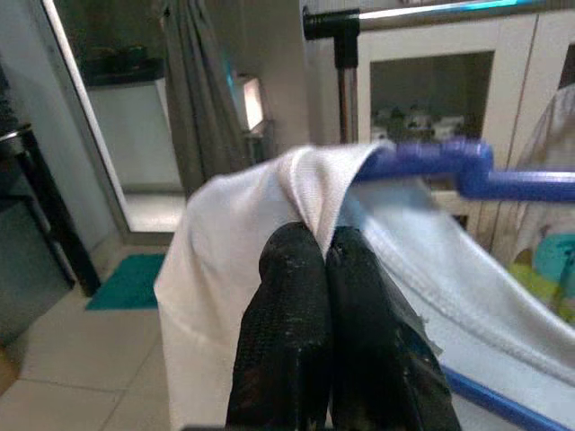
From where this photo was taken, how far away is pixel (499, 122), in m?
0.778
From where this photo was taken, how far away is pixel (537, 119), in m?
0.760
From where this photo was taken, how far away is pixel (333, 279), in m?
0.072
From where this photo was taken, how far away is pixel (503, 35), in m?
0.703
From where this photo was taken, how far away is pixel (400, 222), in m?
0.113
